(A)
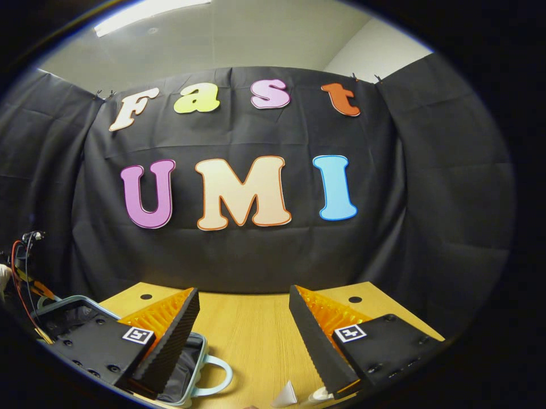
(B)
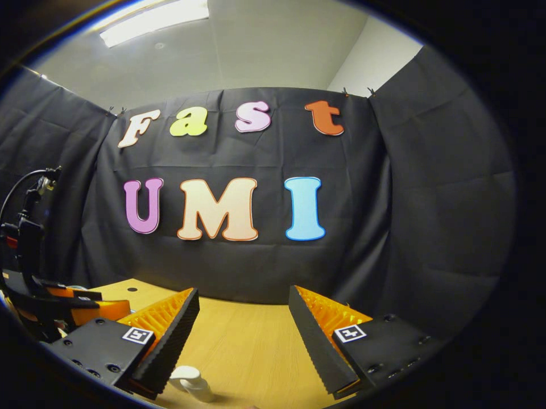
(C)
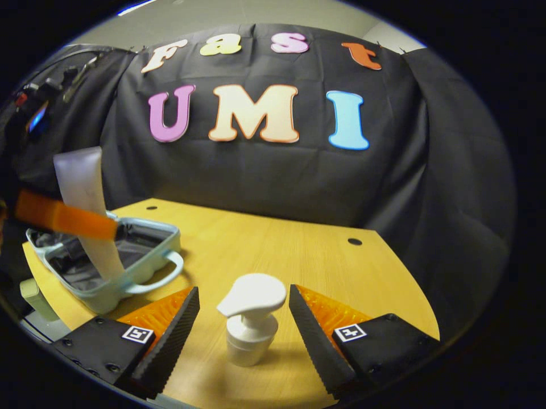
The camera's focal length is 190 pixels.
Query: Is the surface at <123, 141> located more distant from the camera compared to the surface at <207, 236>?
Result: yes
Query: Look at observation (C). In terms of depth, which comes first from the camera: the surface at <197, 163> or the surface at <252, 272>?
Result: surface at <252, 272>
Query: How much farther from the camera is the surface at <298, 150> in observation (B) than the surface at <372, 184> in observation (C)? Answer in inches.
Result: 5.3
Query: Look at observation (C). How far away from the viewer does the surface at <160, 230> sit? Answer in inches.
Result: 16.3
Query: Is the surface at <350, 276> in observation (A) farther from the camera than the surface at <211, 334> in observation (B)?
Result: yes
